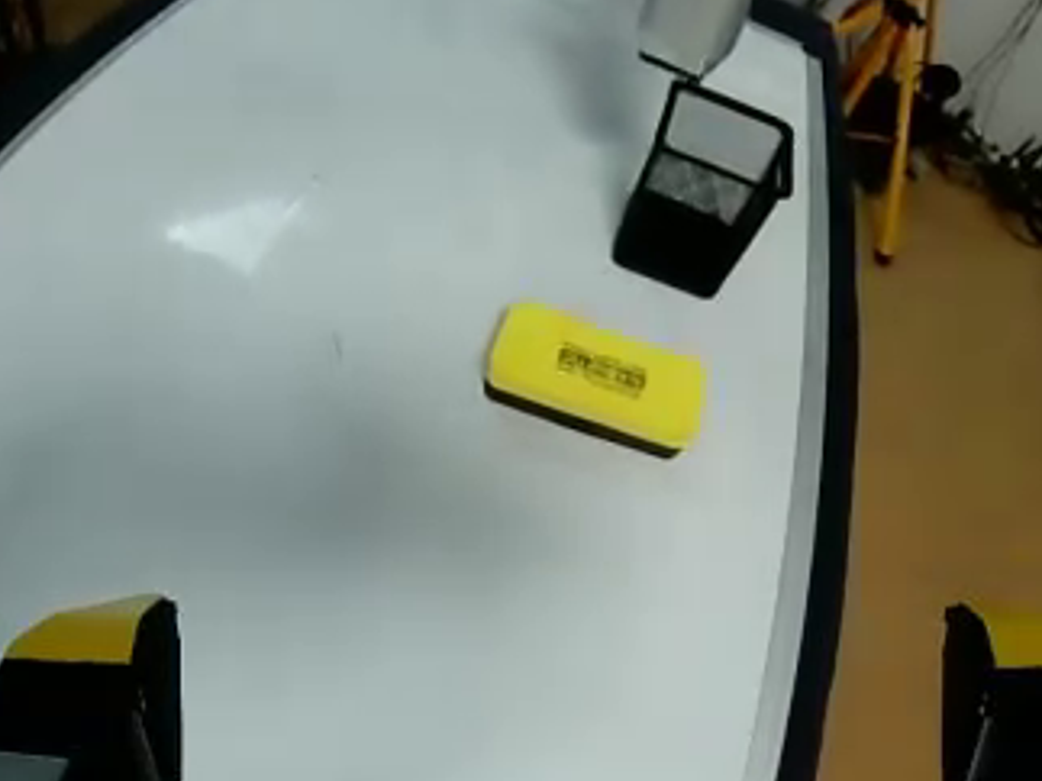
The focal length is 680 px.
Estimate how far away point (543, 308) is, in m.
0.356
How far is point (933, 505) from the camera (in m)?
1.309
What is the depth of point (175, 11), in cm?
48.5
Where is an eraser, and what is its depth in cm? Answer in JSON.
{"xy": [595, 379], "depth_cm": 33.8}
